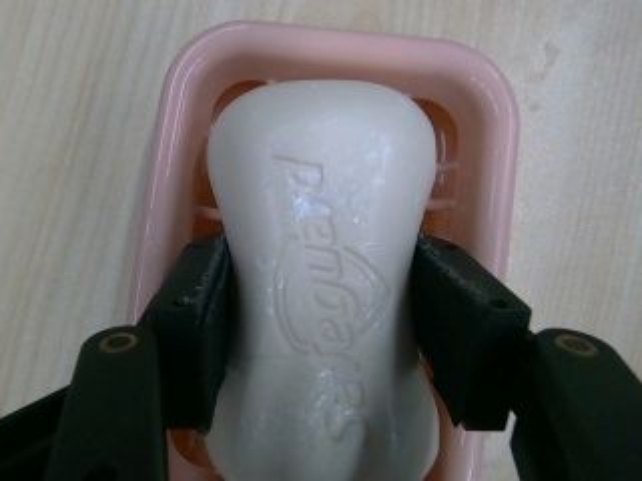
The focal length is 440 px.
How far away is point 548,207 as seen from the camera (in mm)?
138

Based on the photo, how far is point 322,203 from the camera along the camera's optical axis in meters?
0.076

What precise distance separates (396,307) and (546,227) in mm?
81

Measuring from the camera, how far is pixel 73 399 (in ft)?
0.174

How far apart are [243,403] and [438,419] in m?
0.039

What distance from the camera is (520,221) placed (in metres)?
0.137

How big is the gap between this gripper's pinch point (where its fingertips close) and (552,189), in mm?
78

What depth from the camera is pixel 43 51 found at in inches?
5.24

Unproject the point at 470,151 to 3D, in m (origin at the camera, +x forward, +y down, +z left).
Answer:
(0.107, -0.021, -0.035)

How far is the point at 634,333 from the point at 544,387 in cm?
9.6

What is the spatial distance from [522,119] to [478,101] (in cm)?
4.2

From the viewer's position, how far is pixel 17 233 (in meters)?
0.130

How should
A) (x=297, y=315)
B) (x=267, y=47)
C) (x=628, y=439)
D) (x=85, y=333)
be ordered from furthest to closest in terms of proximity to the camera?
(x=85, y=333) > (x=267, y=47) > (x=297, y=315) > (x=628, y=439)

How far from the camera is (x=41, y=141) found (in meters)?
0.132

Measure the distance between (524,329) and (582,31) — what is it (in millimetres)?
115

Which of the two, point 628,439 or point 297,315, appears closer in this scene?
point 628,439

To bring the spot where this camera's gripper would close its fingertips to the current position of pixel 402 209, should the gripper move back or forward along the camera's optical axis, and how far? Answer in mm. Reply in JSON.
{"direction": "back", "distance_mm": 33}

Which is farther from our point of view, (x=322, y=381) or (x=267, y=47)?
(x=267, y=47)

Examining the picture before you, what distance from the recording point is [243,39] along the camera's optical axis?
4.23 inches

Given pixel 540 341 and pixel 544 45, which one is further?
pixel 544 45

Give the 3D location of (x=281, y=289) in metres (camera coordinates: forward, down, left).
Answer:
(0.074, 0.008, 0.007)

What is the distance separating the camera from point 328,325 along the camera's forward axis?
74 millimetres

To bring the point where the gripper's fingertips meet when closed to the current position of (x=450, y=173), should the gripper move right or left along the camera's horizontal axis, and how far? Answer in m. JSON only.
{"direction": "right", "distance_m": 0.033}

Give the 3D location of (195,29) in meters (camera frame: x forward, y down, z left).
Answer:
(0.136, -0.068, 0.040)

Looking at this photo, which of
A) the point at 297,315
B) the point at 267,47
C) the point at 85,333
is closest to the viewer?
the point at 297,315

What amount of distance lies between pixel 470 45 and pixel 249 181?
0.325ft

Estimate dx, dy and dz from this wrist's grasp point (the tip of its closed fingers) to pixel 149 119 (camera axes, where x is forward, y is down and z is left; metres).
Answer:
(0.020, -0.046, 0.054)
